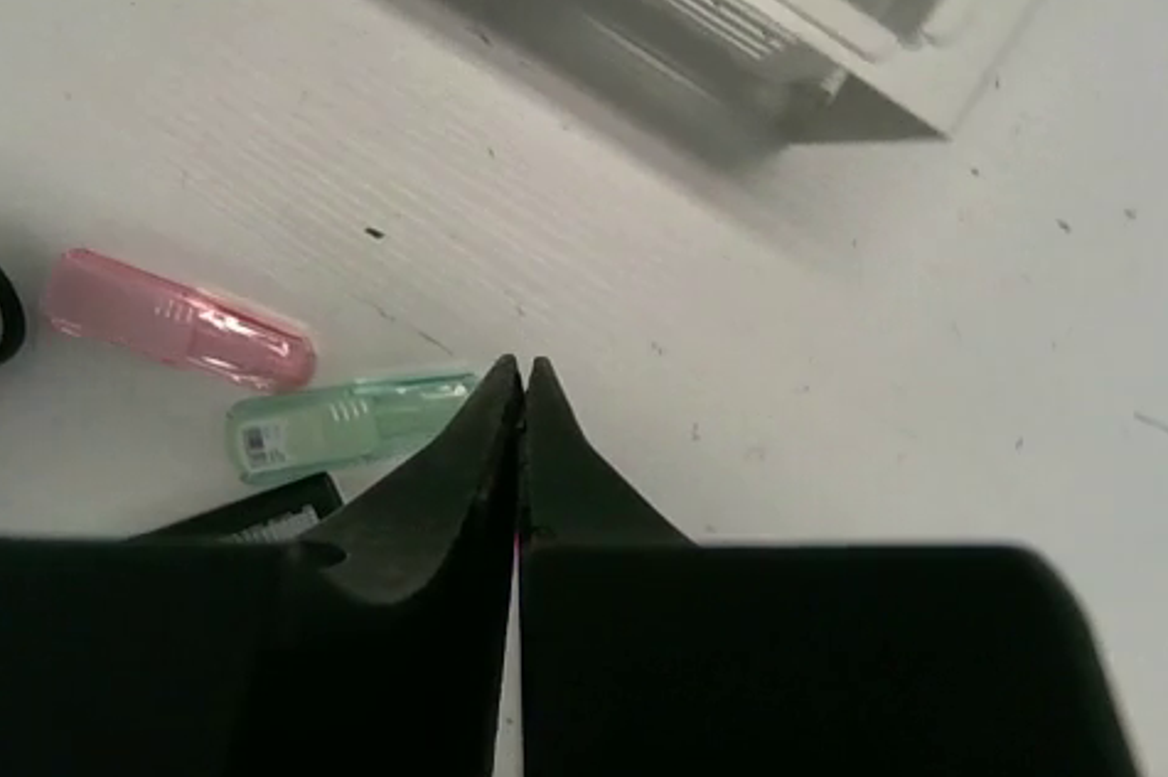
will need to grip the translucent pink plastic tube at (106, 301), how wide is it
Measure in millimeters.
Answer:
26 millimeters
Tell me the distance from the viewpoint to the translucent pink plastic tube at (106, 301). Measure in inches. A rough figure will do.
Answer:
12 inches
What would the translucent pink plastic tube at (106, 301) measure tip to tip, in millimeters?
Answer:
86 millimeters
